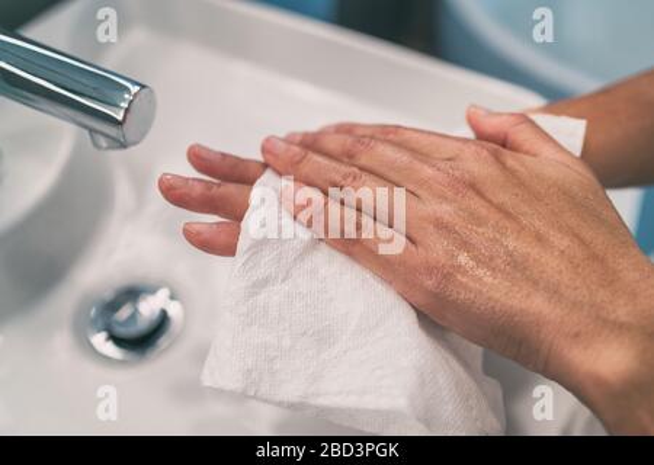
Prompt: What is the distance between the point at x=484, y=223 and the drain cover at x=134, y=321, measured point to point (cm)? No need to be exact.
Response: 22 cm

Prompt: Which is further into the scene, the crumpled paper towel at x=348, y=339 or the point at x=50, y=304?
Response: the point at x=50, y=304

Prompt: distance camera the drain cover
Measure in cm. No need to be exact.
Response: 61 cm

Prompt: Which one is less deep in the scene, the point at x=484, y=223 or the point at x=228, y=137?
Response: the point at x=484, y=223

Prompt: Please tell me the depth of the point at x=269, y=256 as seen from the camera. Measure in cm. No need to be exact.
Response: 53 cm

